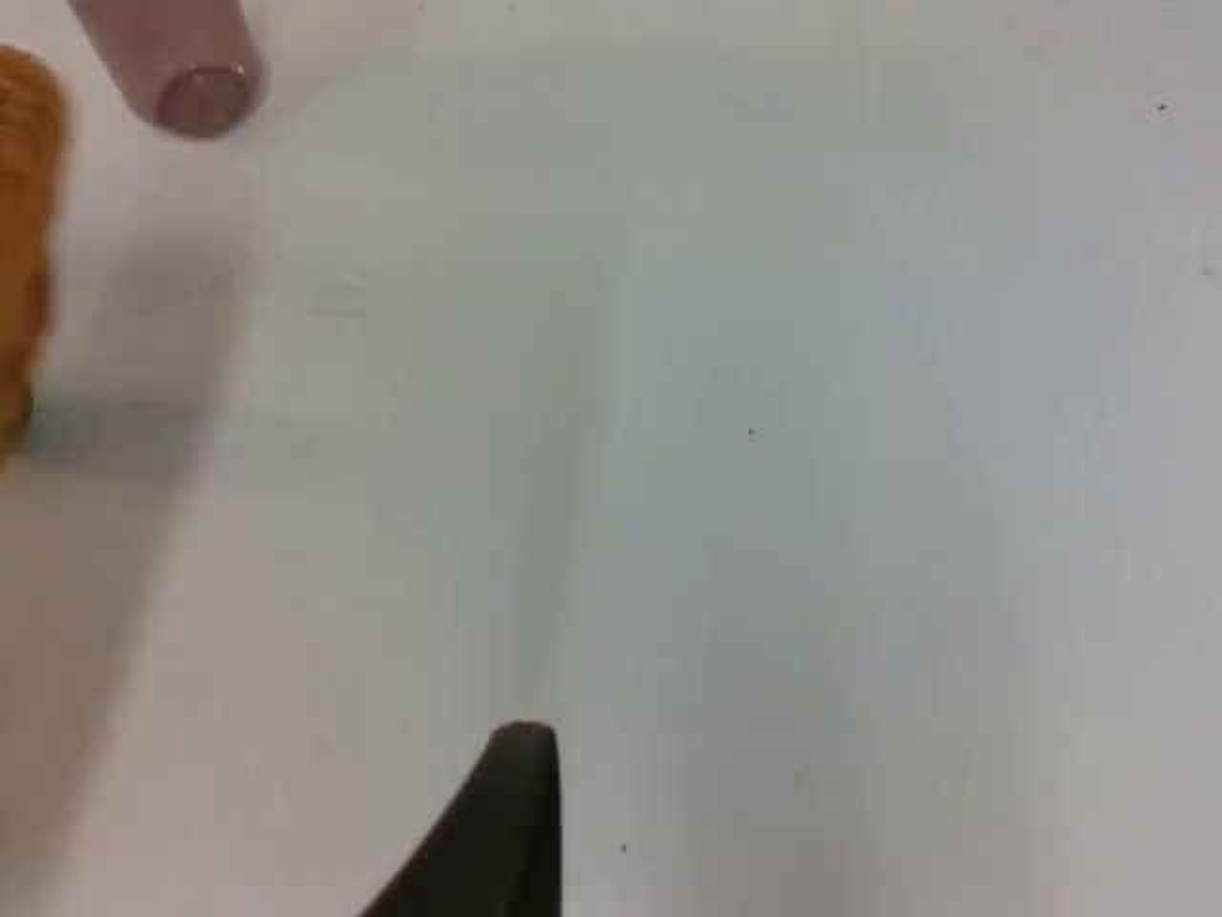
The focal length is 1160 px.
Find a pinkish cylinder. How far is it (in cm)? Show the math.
Position in the image: (184, 65)
Endpoints: (109, 68), (262, 68)
Apparent size = 262 − 109 = 153 px
True size ≈ 6.6 cm
Depth = focal length × true size ÷ apparent size = 1160 × 6.6 ÷ 153 = 50.0 cm
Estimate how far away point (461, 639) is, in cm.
43.0
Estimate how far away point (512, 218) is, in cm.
52.2
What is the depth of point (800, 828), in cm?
39.6
